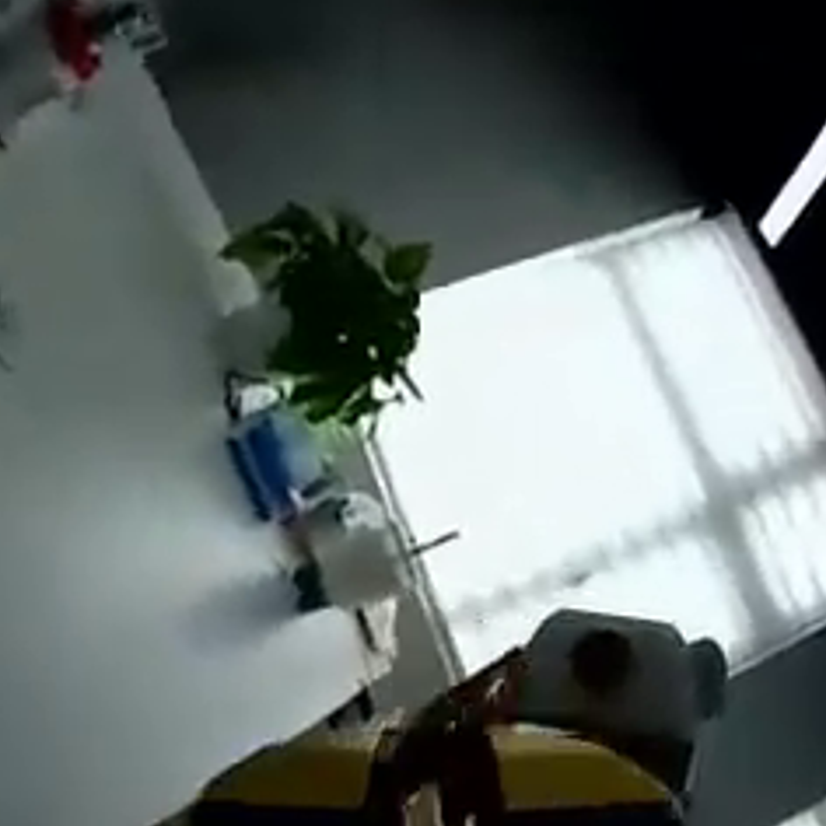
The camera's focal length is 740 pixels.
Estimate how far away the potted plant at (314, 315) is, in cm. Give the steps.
True size ~ 27.3 cm
Endpoints: (255, 311), (419, 324)
Size in pixels = sqrt((419 - 255)**2 + (324 - 311)**2) = 165 px
Distance = focal length * true size / size in pixels = 740 * 27.3 / 165 = 122.4 cm
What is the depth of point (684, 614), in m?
2.355
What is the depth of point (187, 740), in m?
0.435
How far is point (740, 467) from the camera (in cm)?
250.5
